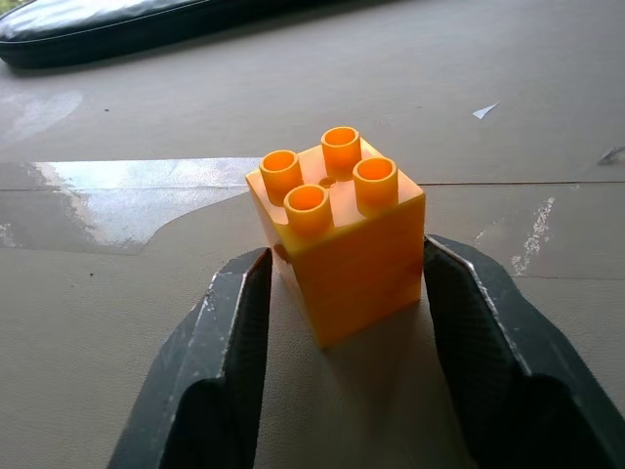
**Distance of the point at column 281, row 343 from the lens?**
0.102 metres

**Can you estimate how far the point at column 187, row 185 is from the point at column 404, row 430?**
0.125 metres

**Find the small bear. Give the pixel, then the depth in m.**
Can't see any small bear

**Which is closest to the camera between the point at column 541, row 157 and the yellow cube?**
The yellow cube

